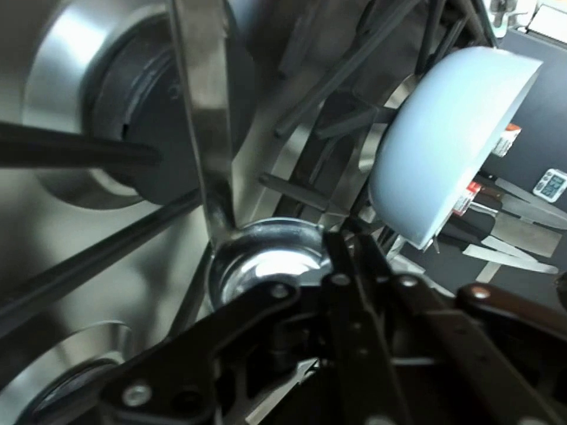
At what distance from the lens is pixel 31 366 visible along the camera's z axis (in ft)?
0.878

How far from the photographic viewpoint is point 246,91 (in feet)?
0.694

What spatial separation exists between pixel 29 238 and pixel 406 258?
4.557 ft

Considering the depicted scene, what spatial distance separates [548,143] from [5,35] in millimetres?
1373

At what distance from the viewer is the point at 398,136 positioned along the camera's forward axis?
32.8 centimetres

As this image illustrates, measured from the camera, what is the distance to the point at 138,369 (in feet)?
0.293

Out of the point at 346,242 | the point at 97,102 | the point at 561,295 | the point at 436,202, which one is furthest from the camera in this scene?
the point at 561,295

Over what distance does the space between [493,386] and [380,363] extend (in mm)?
20

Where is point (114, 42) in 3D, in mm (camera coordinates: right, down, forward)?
(-69, -70, 175)

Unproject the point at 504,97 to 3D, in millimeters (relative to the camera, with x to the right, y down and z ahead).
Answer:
(146, -77, 295)

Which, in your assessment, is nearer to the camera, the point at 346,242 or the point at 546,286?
the point at 346,242

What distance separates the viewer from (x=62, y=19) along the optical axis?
16.0cm

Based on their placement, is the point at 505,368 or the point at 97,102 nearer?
the point at 505,368

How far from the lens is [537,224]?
4.219 ft

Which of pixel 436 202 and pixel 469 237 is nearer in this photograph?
pixel 436 202

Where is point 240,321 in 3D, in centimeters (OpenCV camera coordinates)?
(-1.1, 2.7, 10.6)

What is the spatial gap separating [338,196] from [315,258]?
33.8 cm

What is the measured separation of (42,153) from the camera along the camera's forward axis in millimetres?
106

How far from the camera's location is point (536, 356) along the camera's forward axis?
0.109 metres

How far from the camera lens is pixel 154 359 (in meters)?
0.092

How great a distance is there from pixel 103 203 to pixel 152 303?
0.131 metres

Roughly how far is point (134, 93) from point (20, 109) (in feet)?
0.144

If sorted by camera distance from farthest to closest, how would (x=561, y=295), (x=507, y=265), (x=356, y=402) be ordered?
(x=507, y=265)
(x=561, y=295)
(x=356, y=402)
